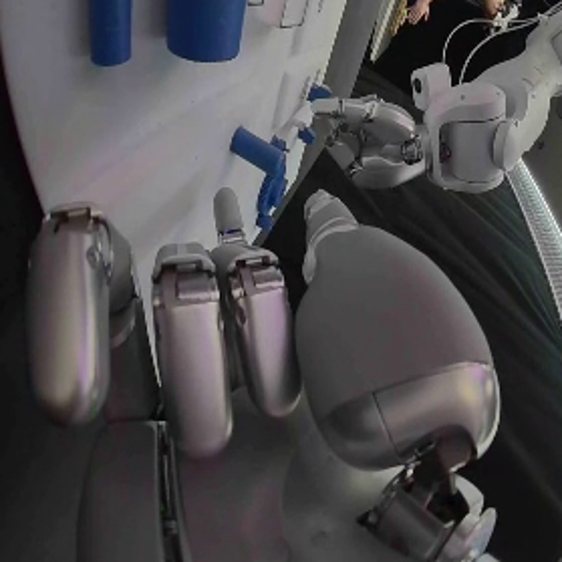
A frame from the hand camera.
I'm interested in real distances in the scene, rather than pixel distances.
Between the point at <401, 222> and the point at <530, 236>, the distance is 1274 millimetres.
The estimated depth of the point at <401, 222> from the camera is 1046 millimetres.
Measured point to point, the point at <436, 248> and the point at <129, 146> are 1169 millimetres apart.
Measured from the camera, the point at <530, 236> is 1379 millimetres away.
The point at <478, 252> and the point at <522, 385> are 567 millimetres apart.
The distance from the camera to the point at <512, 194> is 1708 millimetres.
